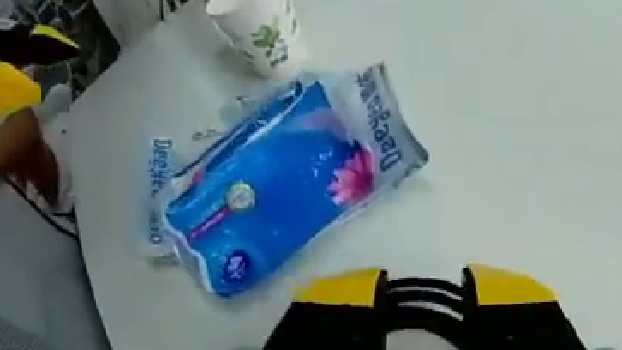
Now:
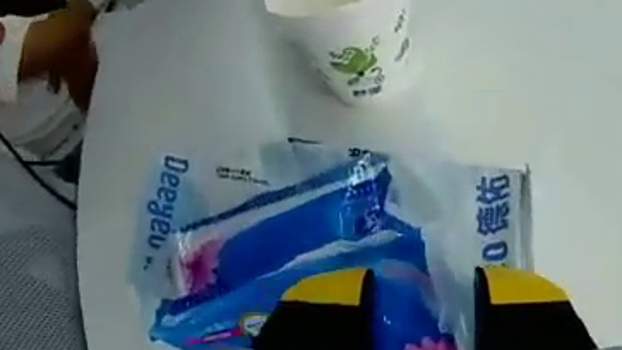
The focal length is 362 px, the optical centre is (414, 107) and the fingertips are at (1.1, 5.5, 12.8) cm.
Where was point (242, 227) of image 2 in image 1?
[218, 151]
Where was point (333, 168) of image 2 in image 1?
[268, 100]
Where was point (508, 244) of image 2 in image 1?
[380, 100]
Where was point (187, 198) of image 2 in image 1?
[174, 161]
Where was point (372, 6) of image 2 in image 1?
out of view
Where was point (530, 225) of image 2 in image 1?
[393, 94]
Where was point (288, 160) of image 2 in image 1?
[239, 112]
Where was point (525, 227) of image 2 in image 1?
[390, 95]
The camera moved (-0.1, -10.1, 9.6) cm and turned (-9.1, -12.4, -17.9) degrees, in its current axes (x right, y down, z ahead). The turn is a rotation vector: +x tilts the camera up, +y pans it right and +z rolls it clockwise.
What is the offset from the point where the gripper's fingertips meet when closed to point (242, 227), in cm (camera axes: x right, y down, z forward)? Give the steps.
Same point in image 1: (218, 151)
Lens distortion: too large to triangulate
Estimated depth: about 15.3 cm
Right of the camera: about -8.3 cm
Down from the camera: about 5.8 cm
From the fingertips = (right, down, depth) - fingertips = (-8.3, 5.8, 15.3) - (1.1, 5.5, 12.8) = (-9.4, 0.3, 2.5) cm
Between the fingers? no
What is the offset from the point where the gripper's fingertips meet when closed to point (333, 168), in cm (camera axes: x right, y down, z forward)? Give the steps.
Same point in image 1: (268, 100)
Lens distortion: small
Without the rotation = (268, 100) rotated by (9.1, 12.4, 17.9) degrees = (367, 13)
Shift in y = 13 - 168 = -155 px
Pixels from centre = 13 - 107 = -94 px
Depth = (focal length * move down - pixels from centre * move ahead) / shift = (362 * (-10.1) - (-94) * 9.6) / (-155) = (-3656.2 - (-902.4)) / (-155) = -2753.8 / (-155) = 17.8 cm
Right of the camera: about -4.1 cm
Down from the camera: about 3.1 cm
From the fingertips = (right, down, depth) - fingertips = (-4.1, 3.1, 17.8) - (1.1, 5.5, 12.8) = (-5.2, -2.4, 5.0) cm
Between the fingers? no
